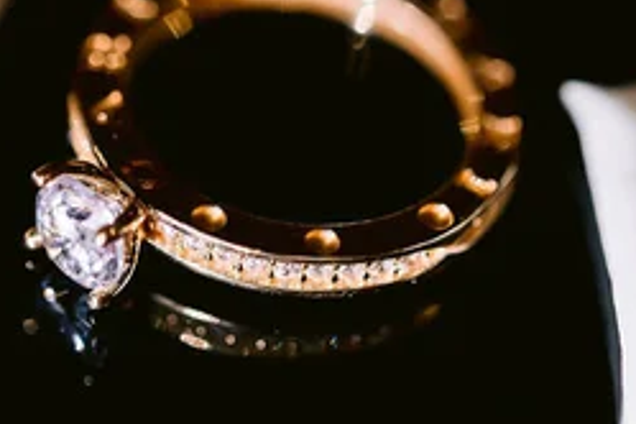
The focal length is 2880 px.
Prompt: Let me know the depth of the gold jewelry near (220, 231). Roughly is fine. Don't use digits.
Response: fourteen centimetres

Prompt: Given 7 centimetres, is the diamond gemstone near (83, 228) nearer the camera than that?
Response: no

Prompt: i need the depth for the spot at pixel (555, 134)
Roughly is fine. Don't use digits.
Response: fifteen centimetres

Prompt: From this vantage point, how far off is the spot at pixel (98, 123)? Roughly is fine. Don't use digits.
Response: fourteen centimetres

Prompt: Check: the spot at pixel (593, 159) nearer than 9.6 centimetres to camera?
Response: no

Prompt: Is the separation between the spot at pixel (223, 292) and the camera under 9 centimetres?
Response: no

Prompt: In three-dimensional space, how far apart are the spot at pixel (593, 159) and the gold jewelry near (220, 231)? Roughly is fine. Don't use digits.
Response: two centimetres

